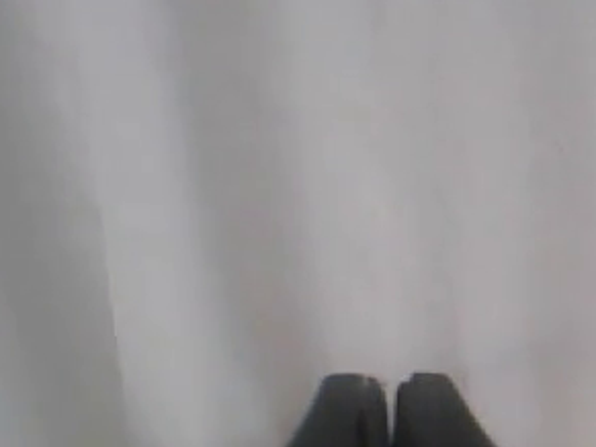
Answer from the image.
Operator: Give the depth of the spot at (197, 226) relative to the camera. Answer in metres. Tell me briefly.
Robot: About 0.603m from the camera.
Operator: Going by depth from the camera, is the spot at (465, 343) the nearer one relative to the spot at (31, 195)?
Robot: no
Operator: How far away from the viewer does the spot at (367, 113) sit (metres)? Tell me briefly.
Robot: Roughly 0.623m from the viewpoint.
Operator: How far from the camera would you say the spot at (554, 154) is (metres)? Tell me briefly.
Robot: It's roughly 0.680m from the lens.
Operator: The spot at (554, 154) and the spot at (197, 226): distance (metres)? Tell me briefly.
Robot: Straight line: 0.252m.
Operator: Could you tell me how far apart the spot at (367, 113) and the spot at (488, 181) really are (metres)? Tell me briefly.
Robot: Close to 0.104m.
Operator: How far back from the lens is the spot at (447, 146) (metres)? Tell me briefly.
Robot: About 0.649m from the camera.
